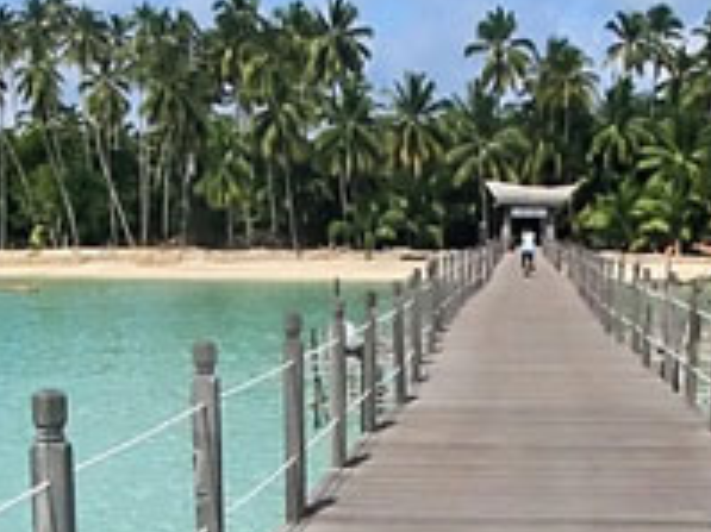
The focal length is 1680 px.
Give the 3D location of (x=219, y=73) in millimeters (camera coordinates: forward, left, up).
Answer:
(76168, 5894, 8568)

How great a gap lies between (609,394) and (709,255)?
51.5 metres

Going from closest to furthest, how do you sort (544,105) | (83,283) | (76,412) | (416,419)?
(416,419) → (76,412) → (83,283) → (544,105)

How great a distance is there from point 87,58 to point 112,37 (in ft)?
6.80

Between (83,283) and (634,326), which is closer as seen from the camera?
(634,326)

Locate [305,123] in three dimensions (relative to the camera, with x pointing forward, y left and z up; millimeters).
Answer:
(72927, 2060, 6120)

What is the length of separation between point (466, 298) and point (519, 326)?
7.65m

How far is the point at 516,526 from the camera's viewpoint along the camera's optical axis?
8.25 m

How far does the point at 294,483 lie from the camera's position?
8.53 meters

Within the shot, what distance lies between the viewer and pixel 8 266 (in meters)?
74.7

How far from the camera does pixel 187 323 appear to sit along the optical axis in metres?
39.9

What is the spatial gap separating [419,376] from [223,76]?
61.1 meters

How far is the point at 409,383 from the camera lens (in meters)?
15.5

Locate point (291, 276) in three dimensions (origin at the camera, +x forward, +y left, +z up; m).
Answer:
(65.23, 2.37, -0.40)

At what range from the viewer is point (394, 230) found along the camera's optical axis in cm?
7289

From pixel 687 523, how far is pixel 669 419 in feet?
14.2

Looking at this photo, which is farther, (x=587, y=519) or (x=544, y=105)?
(x=544, y=105)

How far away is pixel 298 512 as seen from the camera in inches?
337

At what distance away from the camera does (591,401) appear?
13.7 m

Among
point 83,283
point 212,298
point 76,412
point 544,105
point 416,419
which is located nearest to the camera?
point 416,419

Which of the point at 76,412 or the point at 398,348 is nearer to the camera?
the point at 398,348

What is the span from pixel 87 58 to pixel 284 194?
10.4 meters

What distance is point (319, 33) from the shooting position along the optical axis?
7645 centimetres
